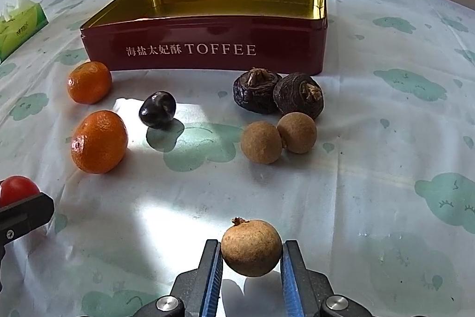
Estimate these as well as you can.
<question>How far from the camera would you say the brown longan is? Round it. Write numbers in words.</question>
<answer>four inches</answer>
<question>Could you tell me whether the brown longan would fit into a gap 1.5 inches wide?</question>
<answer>yes</answer>
